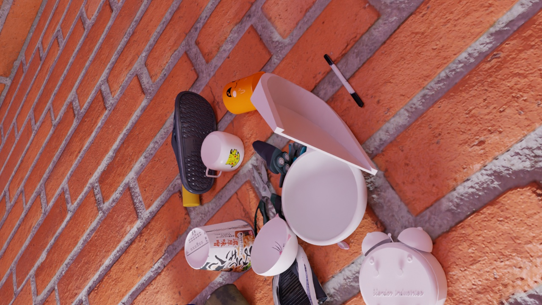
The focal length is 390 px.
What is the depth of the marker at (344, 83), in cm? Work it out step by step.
Edges: (324, 54), (363, 106)
True span across the view ≈ 12.8 cm
Span in the image = √((363 - 324)² + (106 - 54)²) = 65 px
Distance from the camera = focal length × true span / span in the image = 390 × 12.8 / 65 = 76.8 cm
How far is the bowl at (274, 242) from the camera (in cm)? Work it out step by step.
Edges: (276, 216), (276, 275)
True span across the view ≈ 11.7 cm
Span in the image = 275 - 216 = 59 px
Distance from the camera = focal length × true span / span in the image = 390 × 11.7 / 59 = 77.3 cm
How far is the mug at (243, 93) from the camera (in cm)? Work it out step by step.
Edges: (264, 72), (228, 110)
True span across the view ≈ 12.3 cm
Span in the image = √((264 - 228)² + (110 - 72)²) = 52 px
Distance from the camera = focal length × true span / span in the image = 390 × 12.3 / 52 = 92.2 cm
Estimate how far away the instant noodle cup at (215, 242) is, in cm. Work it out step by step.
Edges: (184, 244), (253, 244)
True span across the view ≈ 15.2 cm
Span in the image = 253 - 184 = 69 px
Distance from the camera = focal length × true span / span in the image = 390 × 15.2 / 69 = 85.9 cm
